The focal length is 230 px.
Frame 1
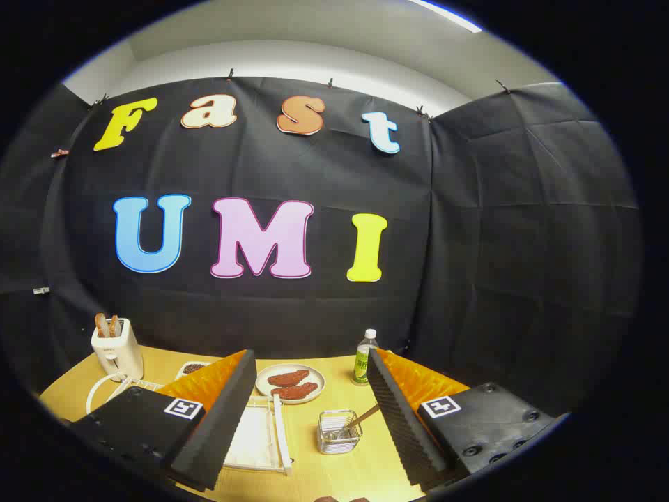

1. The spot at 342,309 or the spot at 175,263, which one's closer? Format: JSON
{"value": "spot at 175,263"}
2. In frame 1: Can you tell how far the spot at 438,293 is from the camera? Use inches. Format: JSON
{"value_in": 37.1}
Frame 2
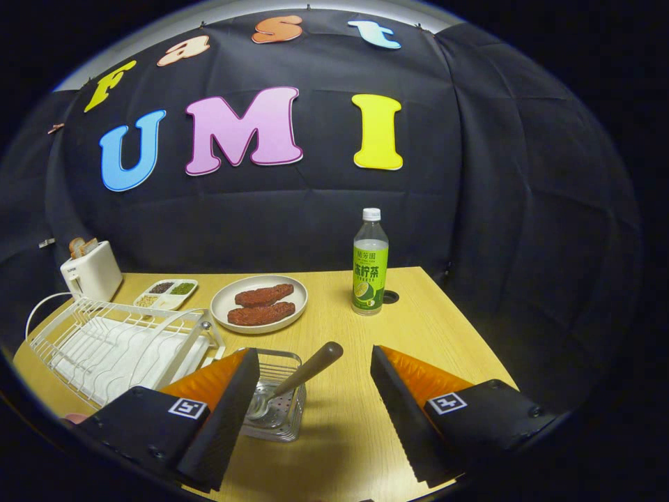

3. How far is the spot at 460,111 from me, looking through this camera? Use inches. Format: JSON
{"value_in": 22.8}
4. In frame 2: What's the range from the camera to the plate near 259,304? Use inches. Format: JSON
{"value_in": 16.5}
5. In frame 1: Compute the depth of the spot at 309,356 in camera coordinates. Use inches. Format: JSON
{"value_in": 31.3}
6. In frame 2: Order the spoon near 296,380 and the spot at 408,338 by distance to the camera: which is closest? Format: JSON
{"value": "spoon near 296,380"}
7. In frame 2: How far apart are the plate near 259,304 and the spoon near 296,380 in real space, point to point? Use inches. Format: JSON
{"value_in": 12.3}
